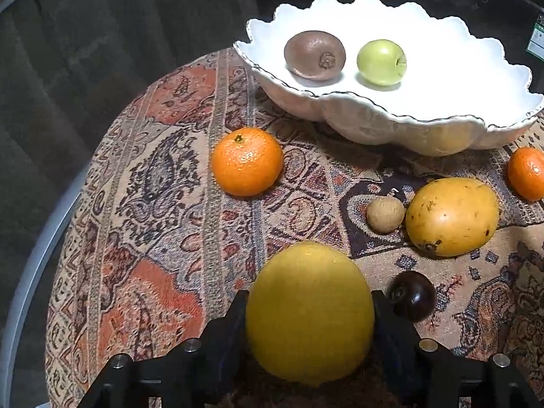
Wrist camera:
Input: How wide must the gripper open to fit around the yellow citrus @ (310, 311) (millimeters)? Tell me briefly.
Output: The real-world width of the yellow citrus @ (310, 311) is close to 50 mm.
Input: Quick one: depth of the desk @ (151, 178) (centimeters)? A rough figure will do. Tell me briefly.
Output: Measured from the camera, the desk @ (151, 178) is 19 cm away.
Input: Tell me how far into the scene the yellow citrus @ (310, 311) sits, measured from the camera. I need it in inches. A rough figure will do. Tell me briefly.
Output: From the viewpoint of this photo, the yellow citrus @ (310, 311) is 3 in away.
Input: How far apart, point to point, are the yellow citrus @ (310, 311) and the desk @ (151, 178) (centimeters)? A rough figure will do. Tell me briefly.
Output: Taking depth into account, the yellow citrus @ (310, 311) and the desk @ (151, 178) are 18 cm apart.
